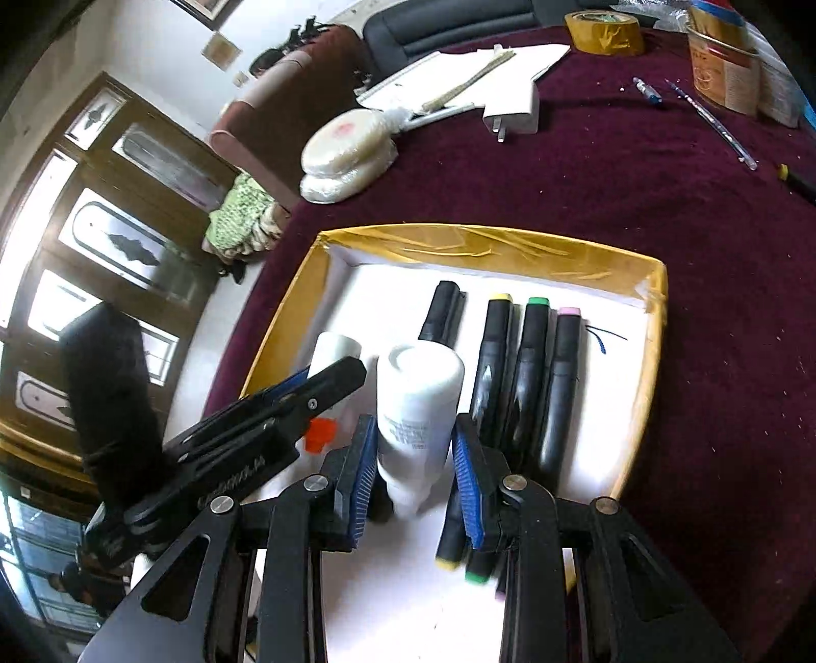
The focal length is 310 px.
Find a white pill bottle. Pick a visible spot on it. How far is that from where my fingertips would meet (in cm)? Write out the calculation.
Where the fingertips would meet: pixel (412, 431), depth: about 12.9 cm
White pill bottle: pixel (421, 376), depth: about 9.9 cm
Forward = object depth - fingertip depth = 9.9 - 12.9 = -3.0 cm
Right of the fingertips: about 0.2 cm
Down from the fingertips: about -2.7 cm
Total distance = sqrt(forward^2 + right^2 + down^2) = sqrt((-3.0)^2 + 0.2^2 + (-2.7)^2) = 4.0 cm
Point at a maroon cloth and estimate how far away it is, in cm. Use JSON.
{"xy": [618, 171], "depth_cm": 15.9}
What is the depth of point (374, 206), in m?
0.278
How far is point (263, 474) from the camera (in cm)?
10.3
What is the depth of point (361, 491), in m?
0.084
